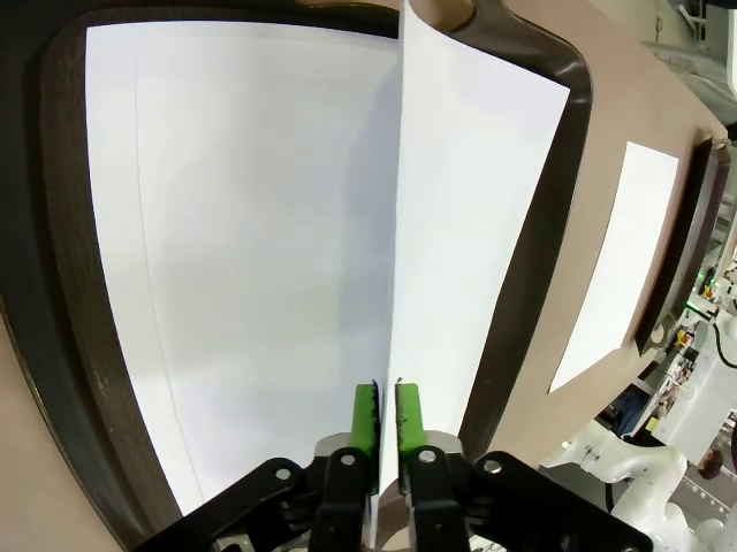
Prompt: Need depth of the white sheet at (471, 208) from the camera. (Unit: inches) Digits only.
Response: 8.9

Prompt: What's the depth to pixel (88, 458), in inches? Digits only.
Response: 5.7

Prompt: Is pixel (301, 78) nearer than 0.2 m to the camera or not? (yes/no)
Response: yes

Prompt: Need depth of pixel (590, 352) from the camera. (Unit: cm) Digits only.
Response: 49.6

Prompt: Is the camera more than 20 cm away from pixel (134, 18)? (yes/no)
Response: no

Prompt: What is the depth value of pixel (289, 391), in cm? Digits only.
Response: 21.2

